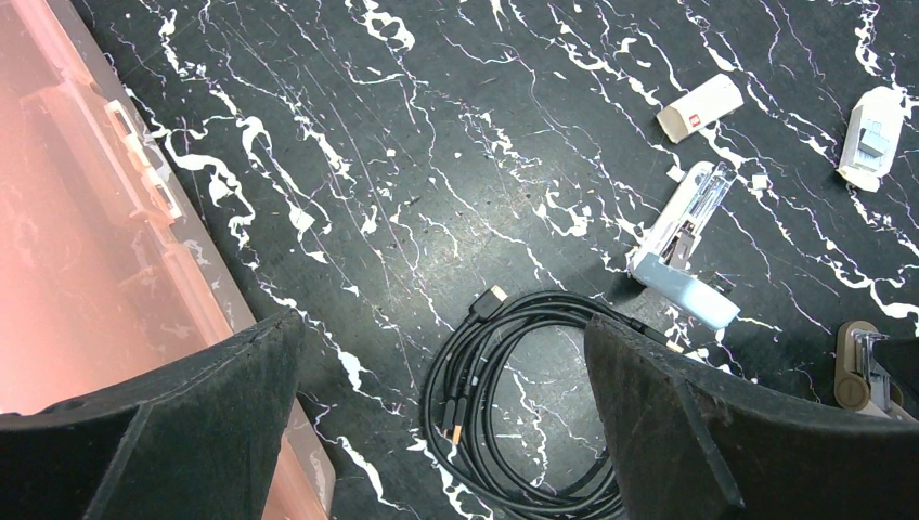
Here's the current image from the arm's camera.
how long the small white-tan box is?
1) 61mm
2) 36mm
1) 61mm
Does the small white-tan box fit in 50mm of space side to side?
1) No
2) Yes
2) Yes
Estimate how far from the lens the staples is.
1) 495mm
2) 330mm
2) 330mm
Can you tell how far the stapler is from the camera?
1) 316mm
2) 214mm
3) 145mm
1) 316mm
